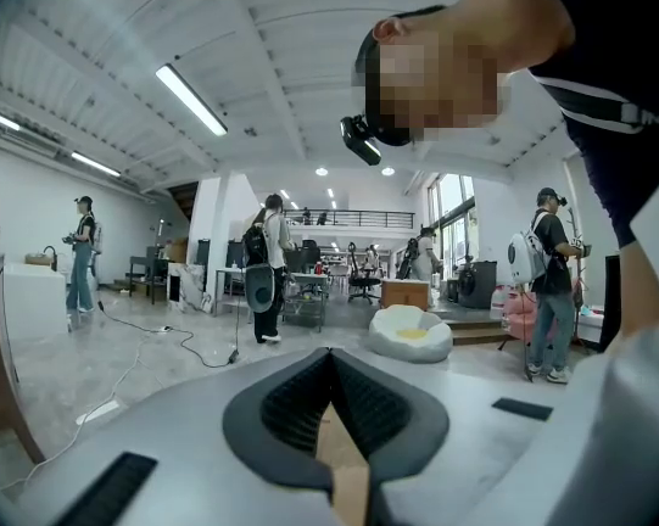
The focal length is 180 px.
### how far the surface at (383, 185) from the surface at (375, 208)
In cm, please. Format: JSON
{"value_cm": 78}

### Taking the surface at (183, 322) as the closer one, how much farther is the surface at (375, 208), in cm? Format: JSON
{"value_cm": 310}

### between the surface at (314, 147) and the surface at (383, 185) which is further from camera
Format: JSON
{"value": "surface at (383, 185)"}

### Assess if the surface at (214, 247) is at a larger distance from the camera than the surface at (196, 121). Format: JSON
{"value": true}

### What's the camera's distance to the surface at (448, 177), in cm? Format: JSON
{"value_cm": 507}

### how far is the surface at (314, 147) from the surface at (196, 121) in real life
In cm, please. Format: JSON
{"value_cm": 201}

